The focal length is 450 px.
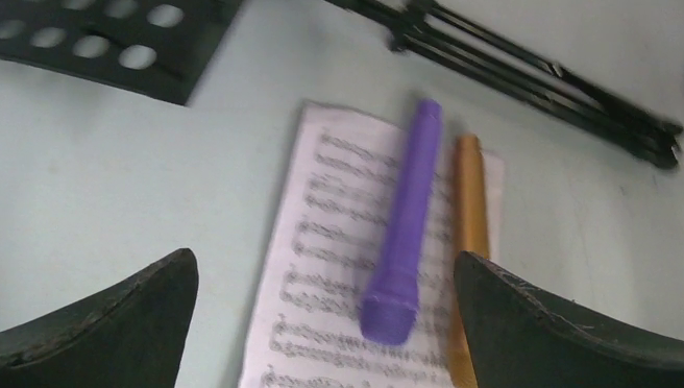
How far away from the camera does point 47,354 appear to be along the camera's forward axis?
7.1 centimetres

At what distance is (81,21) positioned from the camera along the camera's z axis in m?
0.352

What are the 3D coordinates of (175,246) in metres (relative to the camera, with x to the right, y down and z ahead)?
(-0.139, 0.044, 0.366)

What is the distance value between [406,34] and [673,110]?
1.205ft

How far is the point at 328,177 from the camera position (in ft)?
1.366

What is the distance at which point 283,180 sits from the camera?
0.408 meters

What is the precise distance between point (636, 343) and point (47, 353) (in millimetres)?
99

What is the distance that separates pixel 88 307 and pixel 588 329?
0.343 ft

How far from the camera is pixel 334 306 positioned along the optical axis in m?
0.382

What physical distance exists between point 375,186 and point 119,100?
244 mm

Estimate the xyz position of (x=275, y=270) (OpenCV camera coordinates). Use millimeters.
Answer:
(-57, 66, 378)

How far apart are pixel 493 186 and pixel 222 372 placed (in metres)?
0.309

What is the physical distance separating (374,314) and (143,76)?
248mm

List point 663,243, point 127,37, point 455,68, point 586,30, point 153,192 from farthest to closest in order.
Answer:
point 586,30, point 663,243, point 455,68, point 153,192, point 127,37

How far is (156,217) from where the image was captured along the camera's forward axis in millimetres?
370

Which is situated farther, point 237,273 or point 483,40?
point 483,40

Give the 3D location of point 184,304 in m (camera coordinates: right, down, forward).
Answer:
(-0.049, 0.034, 0.136)

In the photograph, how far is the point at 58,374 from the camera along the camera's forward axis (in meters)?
0.073

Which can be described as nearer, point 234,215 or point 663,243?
point 234,215

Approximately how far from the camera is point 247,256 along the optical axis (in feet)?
1.242

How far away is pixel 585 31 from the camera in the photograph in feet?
1.843

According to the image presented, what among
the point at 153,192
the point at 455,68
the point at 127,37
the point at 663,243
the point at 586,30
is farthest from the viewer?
the point at 586,30

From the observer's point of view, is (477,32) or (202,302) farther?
(477,32)
